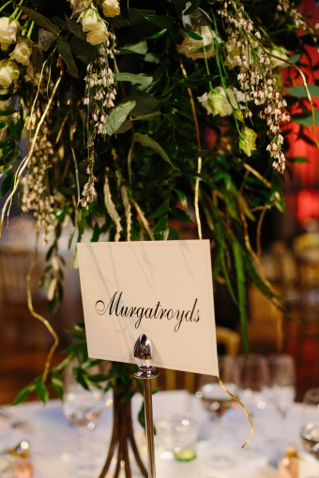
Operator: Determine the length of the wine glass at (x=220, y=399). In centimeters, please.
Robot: Lengthwise, the wine glass at (x=220, y=399) comes in at around 17.9 cm.
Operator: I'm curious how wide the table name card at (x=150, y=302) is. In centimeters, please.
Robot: The table name card at (x=150, y=302) has a width of 18.6 cm.
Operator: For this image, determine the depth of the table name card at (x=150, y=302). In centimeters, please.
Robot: The camera's distance to the table name card at (x=150, y=302) comes out to 88.3 cm.
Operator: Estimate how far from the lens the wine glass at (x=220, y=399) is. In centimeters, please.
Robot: From the viewpoint of this photo, the wine glass at (x=220, y=399) is 125.6 cm away.
